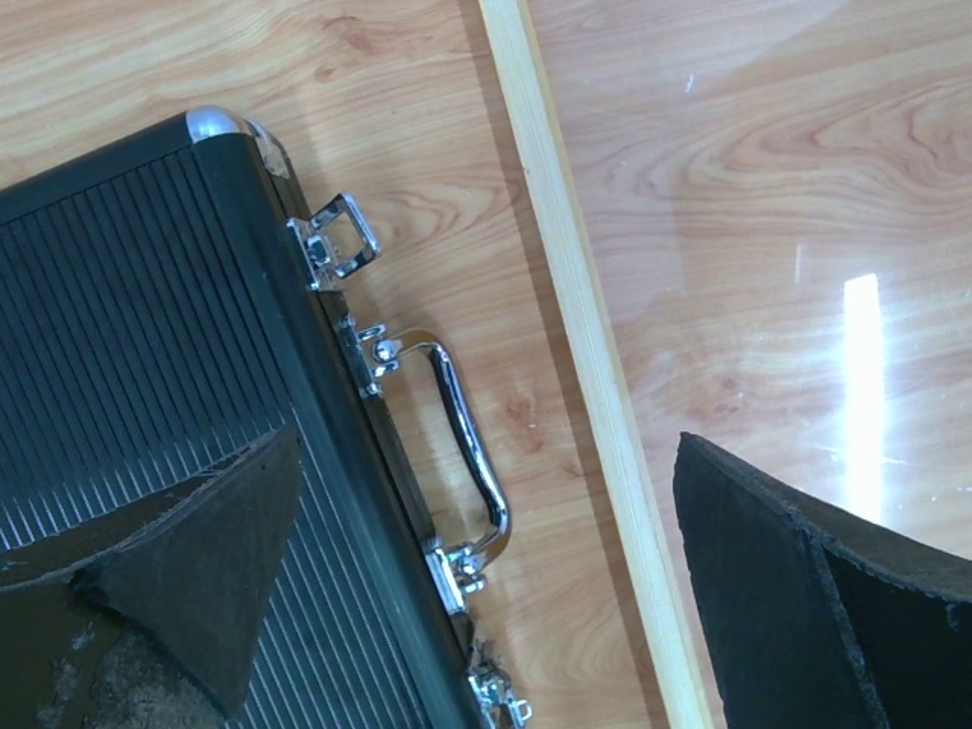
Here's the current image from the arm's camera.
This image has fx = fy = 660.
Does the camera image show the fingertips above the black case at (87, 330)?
no

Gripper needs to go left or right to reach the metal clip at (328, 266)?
left

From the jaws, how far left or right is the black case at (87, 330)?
139 millimetres left

